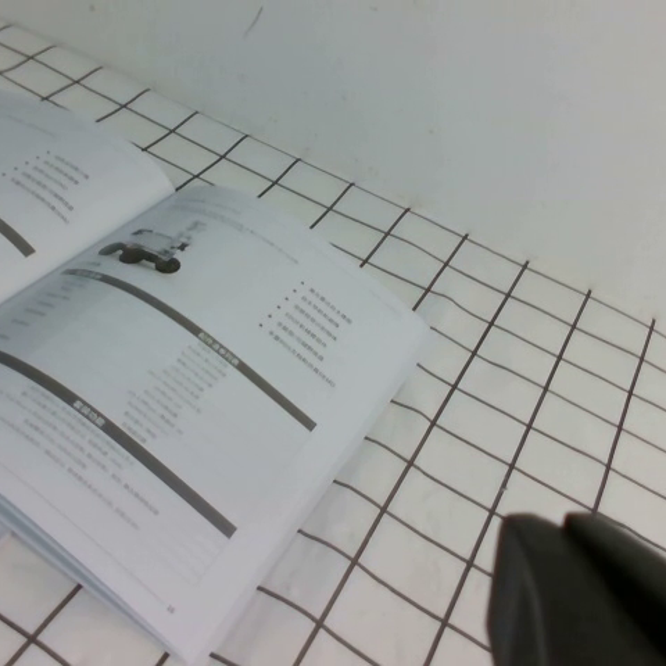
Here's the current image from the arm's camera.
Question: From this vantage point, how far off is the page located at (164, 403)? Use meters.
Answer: 0.422

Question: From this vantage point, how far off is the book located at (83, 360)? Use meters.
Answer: 0.426

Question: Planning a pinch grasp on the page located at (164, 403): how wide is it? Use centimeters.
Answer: 19.9

